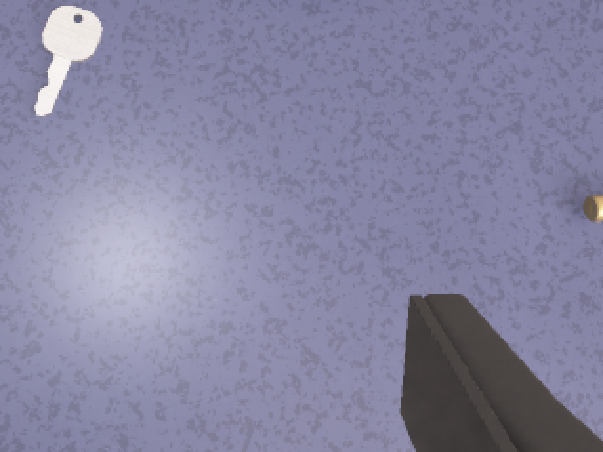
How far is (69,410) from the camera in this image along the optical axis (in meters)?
0.273

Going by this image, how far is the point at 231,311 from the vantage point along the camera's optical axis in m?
0.291

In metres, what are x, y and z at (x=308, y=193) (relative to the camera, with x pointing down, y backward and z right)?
(-0.014, -0.304, 0.002)

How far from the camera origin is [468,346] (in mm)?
93

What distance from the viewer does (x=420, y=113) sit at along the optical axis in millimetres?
319

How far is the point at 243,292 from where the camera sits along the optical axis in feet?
0.961

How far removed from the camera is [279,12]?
0.313m

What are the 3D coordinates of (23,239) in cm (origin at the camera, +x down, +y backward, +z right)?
(0.5, -27.8, -10.8)

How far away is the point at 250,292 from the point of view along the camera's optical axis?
29.4 centimetres

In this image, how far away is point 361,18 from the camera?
32.0 cm

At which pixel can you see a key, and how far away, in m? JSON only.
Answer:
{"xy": [65, 50], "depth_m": 0.288}
